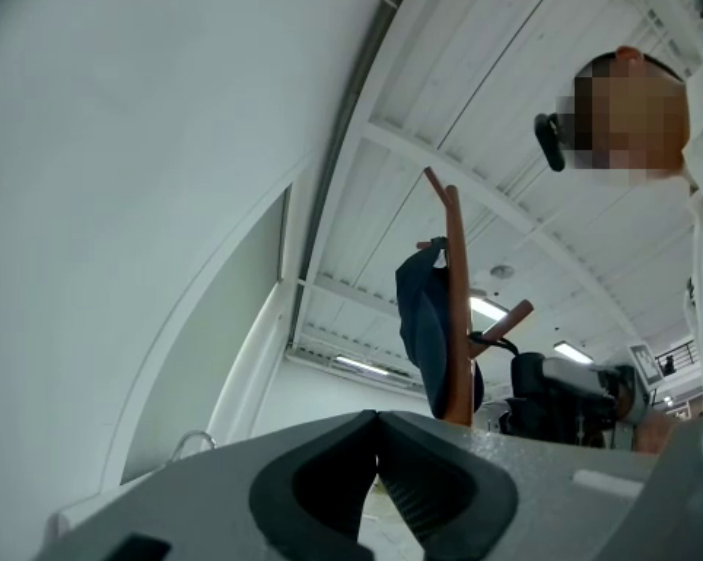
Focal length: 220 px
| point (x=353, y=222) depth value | 214.7 centimetres |
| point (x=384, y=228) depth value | 210.1 centimetres |
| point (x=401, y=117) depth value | 132.7 centimetres |
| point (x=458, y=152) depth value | 137.9 centimetres |
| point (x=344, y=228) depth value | 223.6 centimetres |
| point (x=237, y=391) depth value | 188.1 centimetres |
